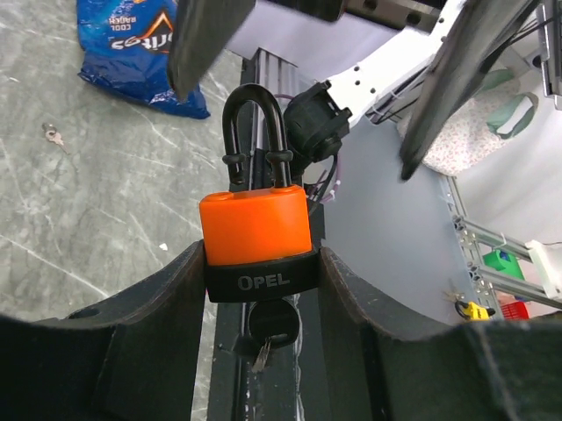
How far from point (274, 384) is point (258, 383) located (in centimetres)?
2.0

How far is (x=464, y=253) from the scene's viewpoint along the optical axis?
29.26 inches

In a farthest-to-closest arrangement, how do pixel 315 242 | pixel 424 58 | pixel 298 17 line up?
pixel 298 17
pixel 315 242
pixel 424 58

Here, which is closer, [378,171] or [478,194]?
[378,171]

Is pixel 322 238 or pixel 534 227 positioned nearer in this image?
pixel 322 238

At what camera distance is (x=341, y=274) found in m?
0.108

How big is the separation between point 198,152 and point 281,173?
0.379 meters

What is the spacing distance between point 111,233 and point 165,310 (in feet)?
1.093

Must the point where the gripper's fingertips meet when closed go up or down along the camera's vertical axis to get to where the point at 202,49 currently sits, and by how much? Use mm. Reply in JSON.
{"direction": "up", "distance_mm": 75}

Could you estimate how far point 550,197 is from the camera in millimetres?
935

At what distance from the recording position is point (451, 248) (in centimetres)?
72.4

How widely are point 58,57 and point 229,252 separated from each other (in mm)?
468

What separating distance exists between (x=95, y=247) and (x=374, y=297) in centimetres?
34.7

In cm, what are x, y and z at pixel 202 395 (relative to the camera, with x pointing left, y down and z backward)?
(1.8, 4.2, -7.8)

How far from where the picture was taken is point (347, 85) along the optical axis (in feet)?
1.432

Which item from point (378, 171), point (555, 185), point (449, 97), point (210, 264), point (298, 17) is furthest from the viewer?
point (555, 185)

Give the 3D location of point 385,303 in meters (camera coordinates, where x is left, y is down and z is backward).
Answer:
(-0.026, 0.022, -0.085)

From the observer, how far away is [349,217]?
592mm

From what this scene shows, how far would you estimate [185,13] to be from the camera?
10.9 cm

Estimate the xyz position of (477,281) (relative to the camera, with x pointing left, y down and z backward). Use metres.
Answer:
(-0.410, 0.142, -0.708)

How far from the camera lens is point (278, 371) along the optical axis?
15.56 inches

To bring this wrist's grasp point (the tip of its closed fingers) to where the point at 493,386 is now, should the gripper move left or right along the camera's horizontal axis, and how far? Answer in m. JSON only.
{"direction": "right", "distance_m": 0.025}

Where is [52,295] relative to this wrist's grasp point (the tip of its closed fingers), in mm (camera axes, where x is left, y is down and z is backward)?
(207, 60, -169)

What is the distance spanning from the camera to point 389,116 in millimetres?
797

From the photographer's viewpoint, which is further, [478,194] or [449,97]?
[478,194]

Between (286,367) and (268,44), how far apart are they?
60.0 cm

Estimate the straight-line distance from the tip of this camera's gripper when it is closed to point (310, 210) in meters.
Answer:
0.401
